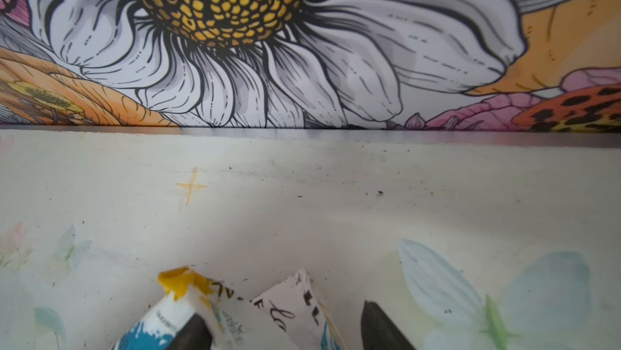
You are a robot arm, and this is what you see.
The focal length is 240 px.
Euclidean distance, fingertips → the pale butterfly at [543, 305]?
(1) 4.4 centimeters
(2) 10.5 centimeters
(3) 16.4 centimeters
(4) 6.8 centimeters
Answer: 3
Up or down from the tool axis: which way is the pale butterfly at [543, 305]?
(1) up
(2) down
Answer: 2
